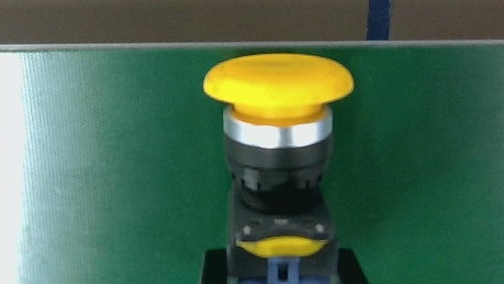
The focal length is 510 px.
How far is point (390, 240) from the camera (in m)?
0.168
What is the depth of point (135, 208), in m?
0.164
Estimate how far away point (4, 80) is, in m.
0.155
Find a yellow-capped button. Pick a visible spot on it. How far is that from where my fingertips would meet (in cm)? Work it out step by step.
Where the fingertips would meet: at (279, 283), depth: about 16.0 cm
Yellow-capped button: at (280, 89), depth: about 13.4 cm
Forward = object depth - fingertip depth = 13.4 - 16.0 = -2.6 cm
Right of the fingertips: about -0.1 cm
Down from the fingertips: about -6.1 cm
Distance = sqrt(forward^2 + right^2 + down^2) = sqrt((-2.6)^2 + (-0.1)^2 + (-6.1)^2) = 6.6 cm
